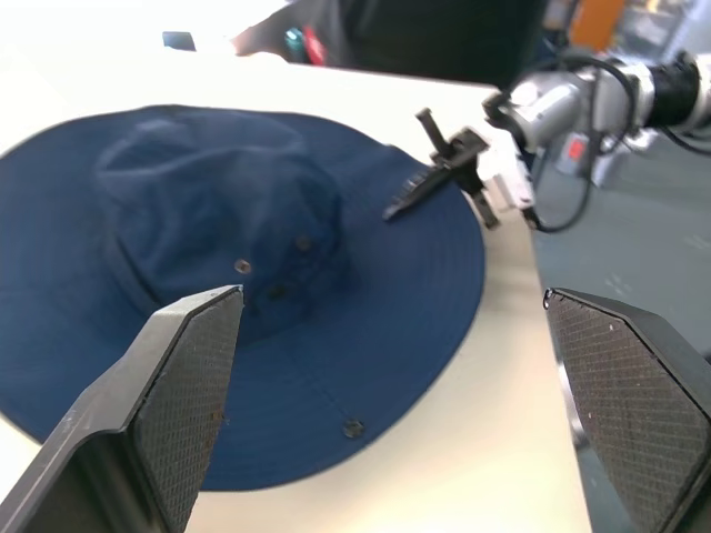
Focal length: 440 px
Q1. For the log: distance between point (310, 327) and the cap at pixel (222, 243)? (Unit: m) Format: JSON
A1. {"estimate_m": 0.078}

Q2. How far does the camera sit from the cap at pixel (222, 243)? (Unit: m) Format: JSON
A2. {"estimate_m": 0.264}

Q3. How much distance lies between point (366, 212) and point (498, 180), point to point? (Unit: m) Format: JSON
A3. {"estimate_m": 0.111}

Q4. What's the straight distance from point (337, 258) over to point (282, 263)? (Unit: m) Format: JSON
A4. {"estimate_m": 0.056}

